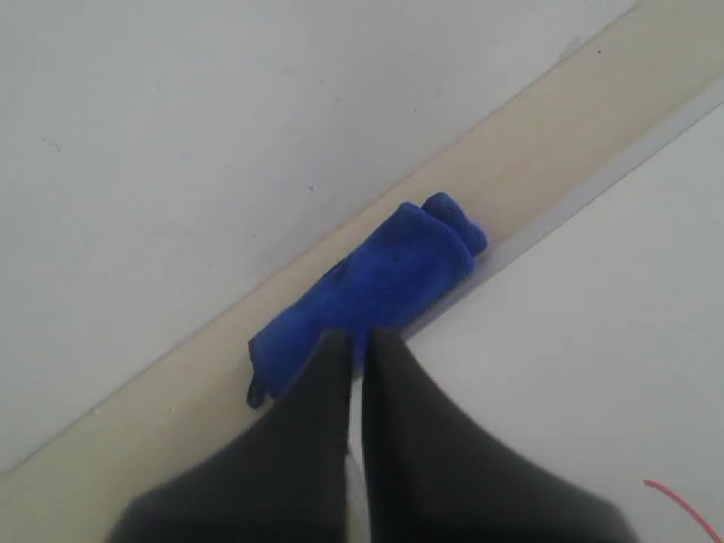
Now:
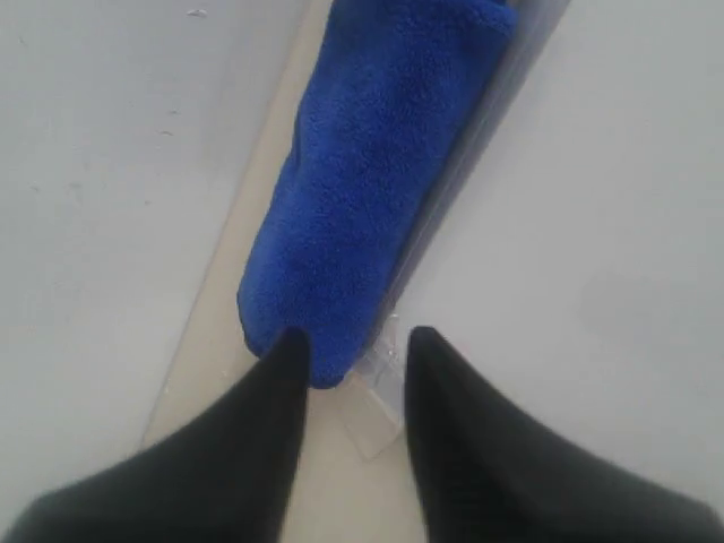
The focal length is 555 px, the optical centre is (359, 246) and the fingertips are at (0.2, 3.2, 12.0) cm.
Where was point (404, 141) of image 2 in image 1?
[411, 291]
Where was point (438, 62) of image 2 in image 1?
[439, 266]
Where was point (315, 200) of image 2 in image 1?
[348, 301]
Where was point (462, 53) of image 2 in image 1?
[451, 268]
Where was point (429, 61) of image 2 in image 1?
[436, 264]
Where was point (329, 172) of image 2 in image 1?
[364, 290]
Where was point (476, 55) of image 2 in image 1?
[454, 272]
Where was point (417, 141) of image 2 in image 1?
[416, 295]
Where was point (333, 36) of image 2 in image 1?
[387, 233]
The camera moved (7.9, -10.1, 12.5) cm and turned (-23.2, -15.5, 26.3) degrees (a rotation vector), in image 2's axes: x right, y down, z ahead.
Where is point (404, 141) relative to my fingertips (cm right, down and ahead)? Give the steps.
In image 1: (411, 291)
Lens distortion: small
Corrected for the turn = (411, 291) rotated by (23.2, 15.5, -26.3) degrees = (536, -9)
Disparity in y = -9 - 141 = -150 px
Pixels from centre = -9 - 246 = -255 px
Depth = (focal length * move down - pixels from centre * move ahead) / disparity = (555 * (-10.1) - (-255) * 12.5) / (-150) = (-5605.5 - (-3187.5)) / (-150) = -2418 / (-150) = 16.1 cm
Right of the camera = (x - centre x) * depth / focal length = (404 - 359) * 16.1 / 555 = 1.3 cm
Down from the camera = (y - centre y) * depth / focal length = (141 - 246) * 16.1 / 555 = -3.0 cm
From the fingertips = (right, down, depth) - fingertips = (1.3, -3.0, 16.1) - (0.2, 3.2, 12.0) = (1.1, -6.2, 4.1) cm
Is that point where the fingertips would close? no
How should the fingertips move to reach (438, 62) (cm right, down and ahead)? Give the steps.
In image 1: (439, 266)
Lens distortion: small
Corrected for the turn = (439, 266) rotated by (23.2, 15.5, -26.3) degrees = (557, -55)
Disparity in x = 557 - 438 = 119 px
Pixels from centre = 557 - 359 = 198 px
Depth = (focal length * move right - pixels from centre * move ahead) / disparity = (555 * 7.9 - 198 * 12.5) / 119 = (4384.5 - 2475) / 119 = 1909.5 / 119 = 16.0 cm
Right of the camera = (x - centre x) * depth / focal length = (438 - 359) * 16.0 / 555 = 2.3 cm
Down from the camera = (y - centre y) * depth / focal length = (62 - 246) * 16.0 / 555 = -5.3 cm
From the fingertips = (right, down, depth) - fingertips = (2.3, -5.3, 16.0) - (0.2, 3.2, 12.0) = (2.1, -8.5, 4.0) cm
Is that point where the fingertips would close? no
